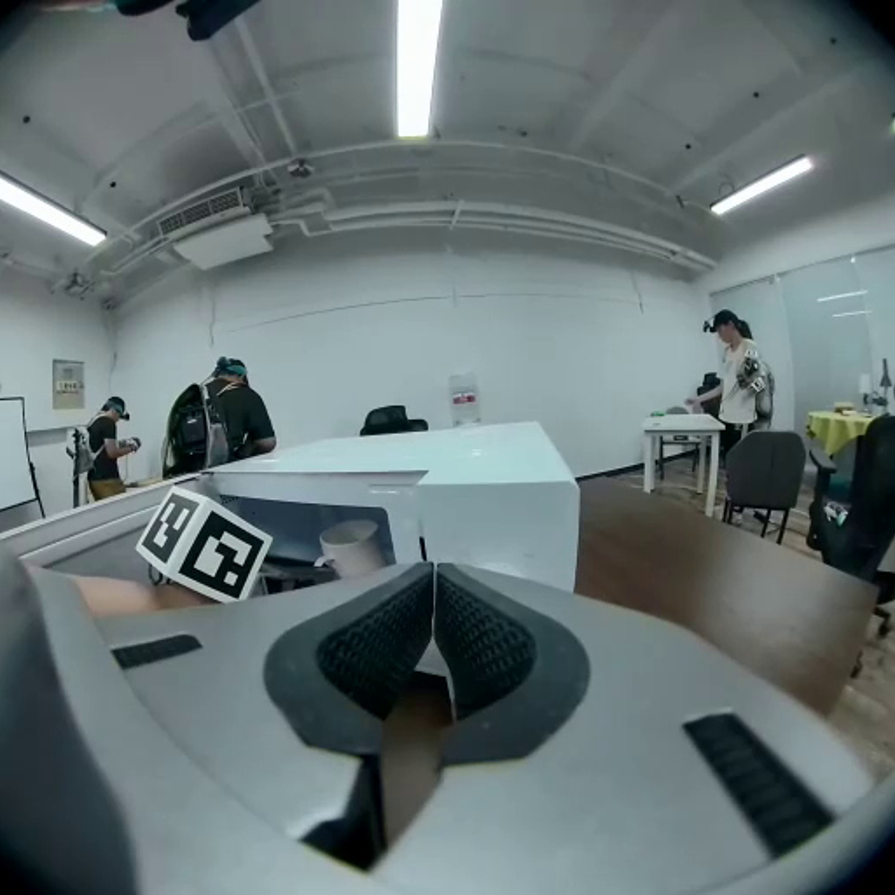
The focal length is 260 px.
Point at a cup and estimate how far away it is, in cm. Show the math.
Position in the image: (350, 548)
Edges: (324, 555), (377, 541)
Apparent size = √((377 − 324)² + (555 − 541)²) = 55 px
True size ≈ 7.0 cm
Distance = focal length × true size / apparent size = 260 × 7.0 / 55 = 33.1 cm
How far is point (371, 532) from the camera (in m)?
0.340
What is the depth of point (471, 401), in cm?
236.8
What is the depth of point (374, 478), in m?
0.206
